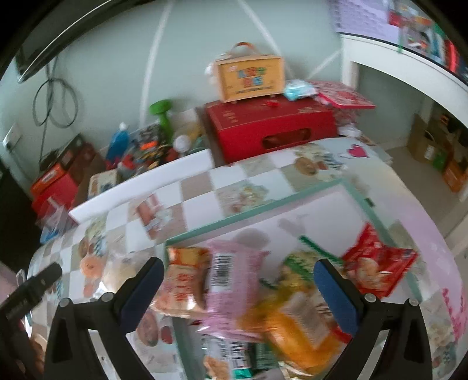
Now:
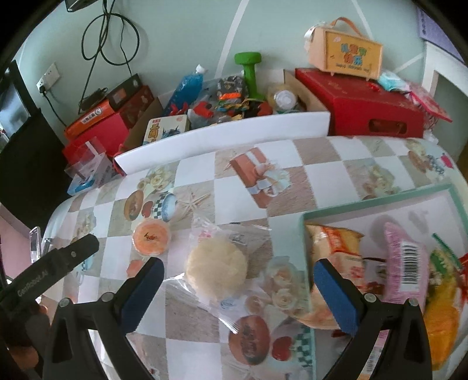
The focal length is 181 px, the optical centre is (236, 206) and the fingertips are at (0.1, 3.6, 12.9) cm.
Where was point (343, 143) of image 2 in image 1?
[222, 173]
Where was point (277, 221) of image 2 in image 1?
[158, 247]
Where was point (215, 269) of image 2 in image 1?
[115, 281]
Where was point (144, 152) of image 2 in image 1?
[86, 207]
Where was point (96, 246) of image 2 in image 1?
[57, 274]
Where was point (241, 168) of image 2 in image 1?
[141, 212]
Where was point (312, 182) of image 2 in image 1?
[186, 214]
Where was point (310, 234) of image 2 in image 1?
[168, 254]
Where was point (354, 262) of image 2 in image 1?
[183, 270]
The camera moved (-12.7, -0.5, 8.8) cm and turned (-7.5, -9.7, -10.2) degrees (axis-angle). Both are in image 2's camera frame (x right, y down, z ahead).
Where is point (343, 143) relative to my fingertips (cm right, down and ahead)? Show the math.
Match in image 1: (222, 173)
Lens distortion: too large to triangulate
Estimated depth ≈ 23.6 cm
Right of the camera ≈ 16.8 cm
Down from the camera ≈ -9.8 cm
From the fingertips = (right, down, depth) - fingertips = (16.8, -9.8, 23.6) - (0.1, 3.6, 12.9) = (16.7, -13.4, 10.7) cm
Is that point where the fingertips would close? no
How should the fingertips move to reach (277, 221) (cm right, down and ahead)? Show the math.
Match in image 1: (158, 247)
Lens distortion: too large to triangulate
Estimated depth ≈ 19.8 cm
Right of the camera = (x - centre x) × depth / focal length = (277 - 236) × 19.8 / 181 = 4.5 cm
Down from the camera = (y - centre y) × depth / focal length = (221 - 206) × 19.8 / 181 = 1.6 cm
From the fingertips = (right, down, depth) - fingertips = (4.5, 1.6, 19.8) - (0.1, 3.6, 12.9) = (4.4, -2.0, 6.9) cm
Is that point where the fingertips would close? no
